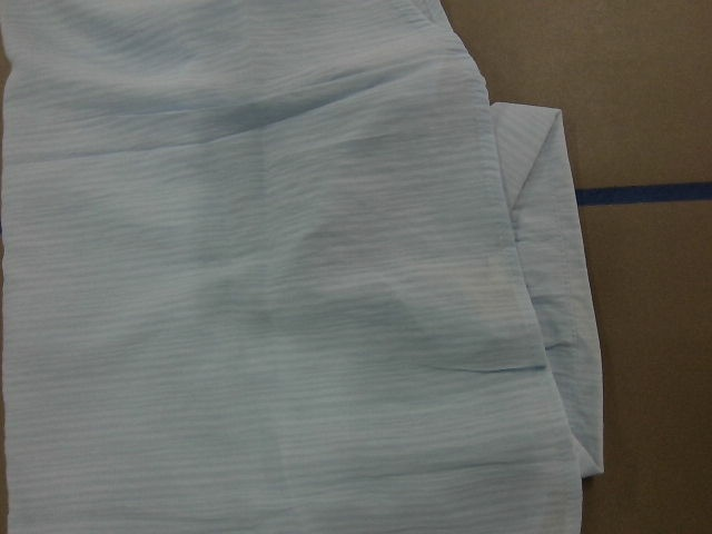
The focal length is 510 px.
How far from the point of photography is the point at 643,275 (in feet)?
0.917

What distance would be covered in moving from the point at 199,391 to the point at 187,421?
19 millimetres

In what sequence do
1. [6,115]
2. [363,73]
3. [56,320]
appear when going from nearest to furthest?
[363,73] < [56,320] < [6,115]

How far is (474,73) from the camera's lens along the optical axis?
30.8 centimetres

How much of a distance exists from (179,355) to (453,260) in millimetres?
179

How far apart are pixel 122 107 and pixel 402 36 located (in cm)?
19.5

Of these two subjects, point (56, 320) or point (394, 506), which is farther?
point (56, 320)

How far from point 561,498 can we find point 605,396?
0.059m

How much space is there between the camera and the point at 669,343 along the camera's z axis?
273 millimetres

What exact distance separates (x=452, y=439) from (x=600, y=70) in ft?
0.741

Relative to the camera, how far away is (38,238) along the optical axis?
359 mm

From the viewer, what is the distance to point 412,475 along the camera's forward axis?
0.282 m

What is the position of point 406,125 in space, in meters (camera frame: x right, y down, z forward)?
(0.029, -0.084, 0.308)

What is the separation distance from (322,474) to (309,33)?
271 mm

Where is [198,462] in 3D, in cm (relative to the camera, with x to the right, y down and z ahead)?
(-9.5, 11.8, 30.8)

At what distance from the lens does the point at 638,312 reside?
27.8 cm

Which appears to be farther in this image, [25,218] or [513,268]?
[25,218]

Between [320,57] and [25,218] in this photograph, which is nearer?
[320,57]

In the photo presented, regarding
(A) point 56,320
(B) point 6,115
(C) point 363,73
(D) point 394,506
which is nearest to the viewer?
(D) point 394,506

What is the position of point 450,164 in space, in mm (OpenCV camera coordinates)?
(54, -59, 300)

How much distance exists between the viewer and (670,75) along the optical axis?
28.9 centimetres

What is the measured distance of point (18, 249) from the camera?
1.179 ft

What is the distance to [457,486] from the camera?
0.277 meters
